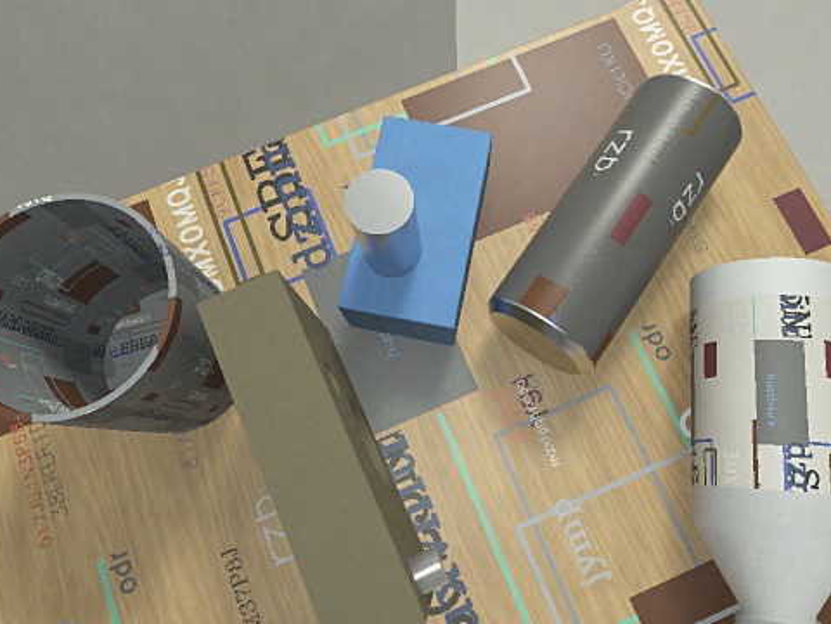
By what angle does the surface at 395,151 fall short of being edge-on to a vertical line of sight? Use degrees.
90
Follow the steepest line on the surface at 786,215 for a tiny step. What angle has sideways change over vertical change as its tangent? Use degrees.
90
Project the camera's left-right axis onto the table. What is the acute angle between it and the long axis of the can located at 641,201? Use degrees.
55
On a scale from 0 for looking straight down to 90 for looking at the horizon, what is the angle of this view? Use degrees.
15
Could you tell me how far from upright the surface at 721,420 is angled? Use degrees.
31
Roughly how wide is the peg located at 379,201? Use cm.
2.5
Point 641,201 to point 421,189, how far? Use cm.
9.3
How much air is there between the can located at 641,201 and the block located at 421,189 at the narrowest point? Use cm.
1.2
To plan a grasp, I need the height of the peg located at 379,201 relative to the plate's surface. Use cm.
5.2
